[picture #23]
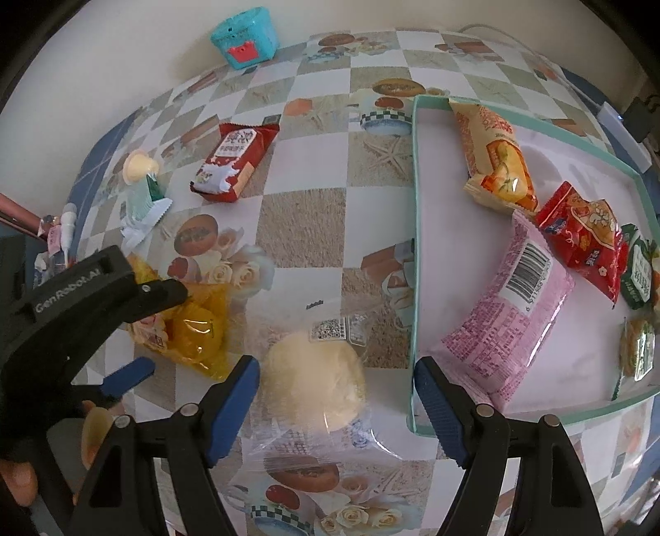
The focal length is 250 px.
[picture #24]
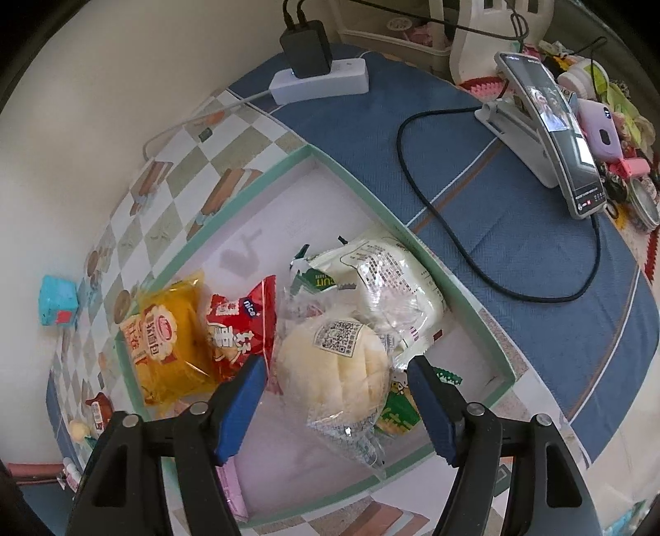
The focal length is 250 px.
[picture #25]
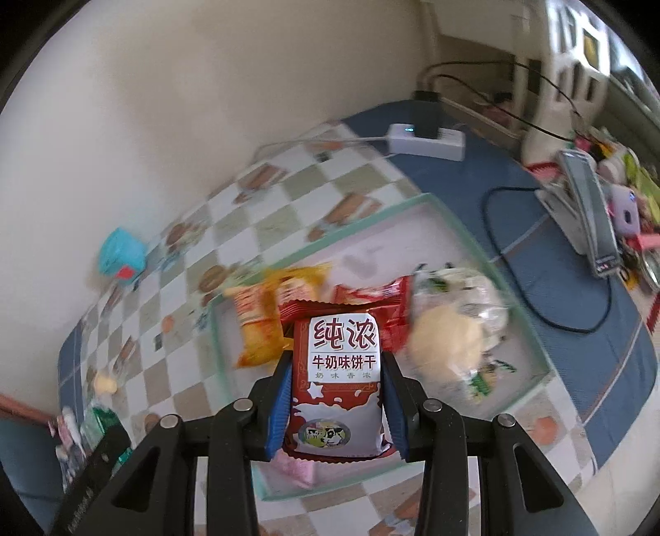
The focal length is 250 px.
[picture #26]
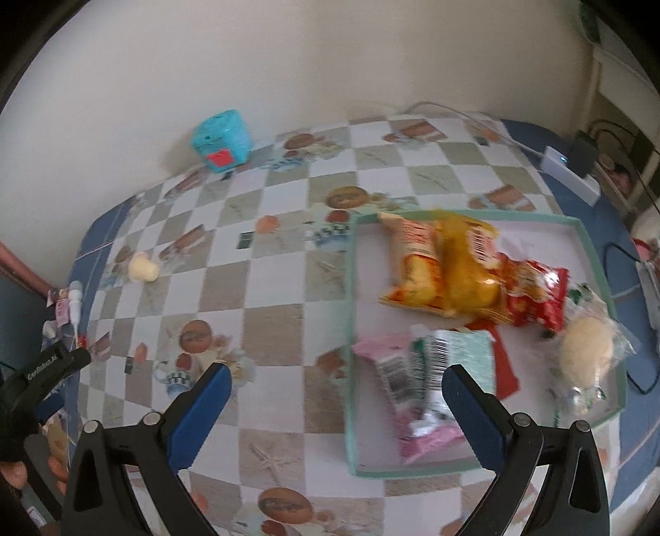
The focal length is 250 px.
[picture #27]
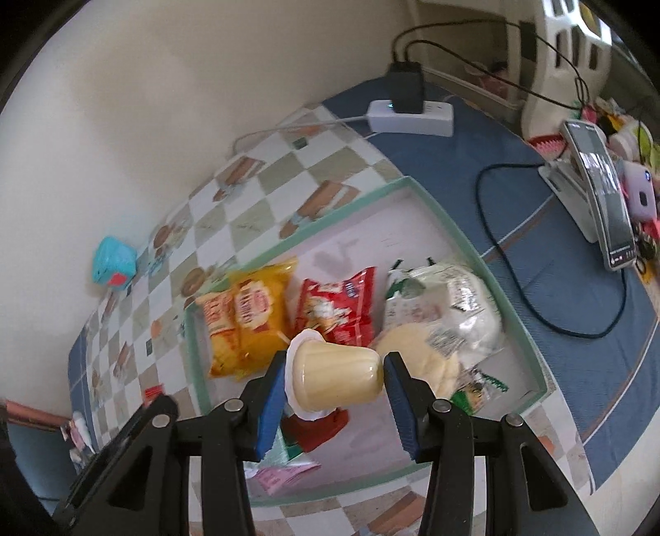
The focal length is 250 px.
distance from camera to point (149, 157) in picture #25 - 31.2 cm.
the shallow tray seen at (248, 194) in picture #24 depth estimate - 19.4 cm.
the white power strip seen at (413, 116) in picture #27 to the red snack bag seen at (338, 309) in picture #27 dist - 26.7 cm.
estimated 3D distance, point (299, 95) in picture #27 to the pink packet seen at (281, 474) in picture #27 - 53.7 cm.
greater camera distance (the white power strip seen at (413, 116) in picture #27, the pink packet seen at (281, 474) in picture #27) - The white power strip.
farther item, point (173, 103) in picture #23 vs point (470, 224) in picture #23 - Point (173, 103) in picture #23.
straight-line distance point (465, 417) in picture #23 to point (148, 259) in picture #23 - 27.4 cm.
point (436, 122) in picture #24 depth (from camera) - 19.5 cm.
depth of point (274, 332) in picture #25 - 23.6 cm.
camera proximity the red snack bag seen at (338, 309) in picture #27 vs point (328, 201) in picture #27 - The red snack bag seen at (338, 309) in picture #27.
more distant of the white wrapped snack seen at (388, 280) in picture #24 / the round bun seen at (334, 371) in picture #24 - The white wrapped snack.
